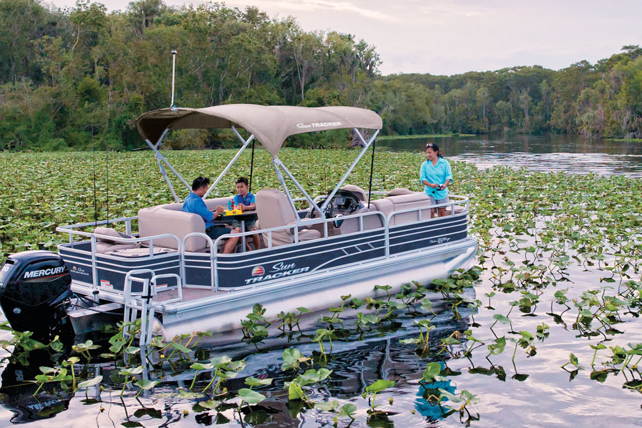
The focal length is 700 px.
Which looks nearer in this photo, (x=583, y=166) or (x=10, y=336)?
(x=10, y=336)

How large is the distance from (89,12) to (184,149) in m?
15.4

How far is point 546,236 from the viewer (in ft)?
45.8

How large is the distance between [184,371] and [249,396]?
146 cm

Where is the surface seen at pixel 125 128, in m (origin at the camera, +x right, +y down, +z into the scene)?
(-15.45, -6.77, 55.77)

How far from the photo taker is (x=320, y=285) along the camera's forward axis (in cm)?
922

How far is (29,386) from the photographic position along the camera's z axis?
24.0 feet

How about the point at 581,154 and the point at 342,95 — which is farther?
the point at 342,95

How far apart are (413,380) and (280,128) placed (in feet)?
11.0

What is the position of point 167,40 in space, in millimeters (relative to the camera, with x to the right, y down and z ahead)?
(-13047, -14759, 59279)

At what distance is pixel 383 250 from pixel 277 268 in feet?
6.55

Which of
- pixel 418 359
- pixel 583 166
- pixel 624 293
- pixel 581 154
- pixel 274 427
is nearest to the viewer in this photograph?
pixel 274 427

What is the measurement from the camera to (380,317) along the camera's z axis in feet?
30.2

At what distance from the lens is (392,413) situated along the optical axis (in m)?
6.71

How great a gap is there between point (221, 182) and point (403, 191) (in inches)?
587

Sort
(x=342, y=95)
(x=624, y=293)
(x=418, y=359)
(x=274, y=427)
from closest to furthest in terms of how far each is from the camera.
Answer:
(x=274, y=427) → (x=418, y=359) → (x=624, y=293) → (x=342, y=95)

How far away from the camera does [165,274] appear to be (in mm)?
8102

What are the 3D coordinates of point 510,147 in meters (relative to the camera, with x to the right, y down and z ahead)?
(18.12, -6.34, 66.16)

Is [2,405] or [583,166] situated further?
[583,166]

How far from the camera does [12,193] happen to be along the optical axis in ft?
68.0

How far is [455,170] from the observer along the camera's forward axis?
105ft

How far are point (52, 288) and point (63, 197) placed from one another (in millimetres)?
12650

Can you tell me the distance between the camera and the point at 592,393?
707 cm
